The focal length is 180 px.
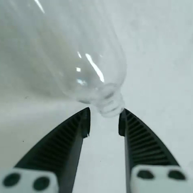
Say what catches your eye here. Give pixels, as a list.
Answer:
- bottle (72,52)

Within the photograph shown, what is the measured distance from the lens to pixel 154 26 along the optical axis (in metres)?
0.140

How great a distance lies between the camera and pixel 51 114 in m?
0.144

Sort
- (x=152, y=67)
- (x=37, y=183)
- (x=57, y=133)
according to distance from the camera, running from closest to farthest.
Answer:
(x=37, y=183), (x=57, y=133), (x=152, y=67)

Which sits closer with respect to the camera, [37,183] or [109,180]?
[37,183]

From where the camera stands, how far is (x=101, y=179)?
187mm

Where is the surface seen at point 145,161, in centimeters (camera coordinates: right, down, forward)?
(2.3, 3.1, 8.6)

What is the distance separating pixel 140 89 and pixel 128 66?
0.085 feet

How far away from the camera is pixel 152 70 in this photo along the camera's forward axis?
15.6 cm

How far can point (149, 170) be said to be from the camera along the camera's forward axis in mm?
78

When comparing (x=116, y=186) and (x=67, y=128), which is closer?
(x=67, y=128)

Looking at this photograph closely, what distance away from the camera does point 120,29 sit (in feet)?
0.439

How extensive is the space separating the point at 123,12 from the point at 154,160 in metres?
0.100

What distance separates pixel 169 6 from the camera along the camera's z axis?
0.137 m

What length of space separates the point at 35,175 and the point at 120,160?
0.124 metres

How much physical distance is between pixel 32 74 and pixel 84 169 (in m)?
0.103

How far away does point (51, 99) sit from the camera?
0.456ft

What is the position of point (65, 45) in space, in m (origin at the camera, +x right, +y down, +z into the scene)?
(-0.021, -0.035, 0.127)
